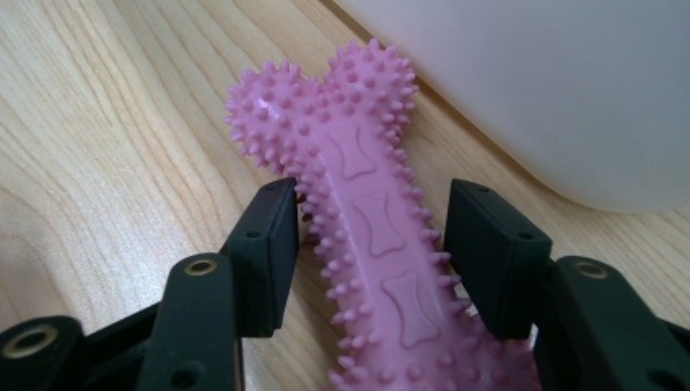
Query: how far away is pixel (264, 26) from the light wooden tabletop seen at (104, 147)
Give it in cm.
Result: approx. 7.5 cm
Query: What depth would a depth sensor at the camera report for pixel (269, 364)? Give it in cm.
Result: approx. 9.7 cm
Query: What depth would a depth sensor at the camera report for the light wooden tabletop seen at (104, 147)? Give it in cm.
Result: approx. 12.1 cm
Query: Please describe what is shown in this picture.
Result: A pink, bone-shaped toy covered in small spikes lies on a light wood-grain surface between two black gripper fingers, with part of a smooth white object in the upper right.
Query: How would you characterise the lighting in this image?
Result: The scene is lit well enough to see clearly, with soft shadows and a few glossy highlights.
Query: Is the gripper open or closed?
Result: The gripper is open, with its two fingers spread apart.
Query: please estimate depth for the white plastic tub seen at (552, 90)
Give it in cm.
Result: approx. 8.1 cm
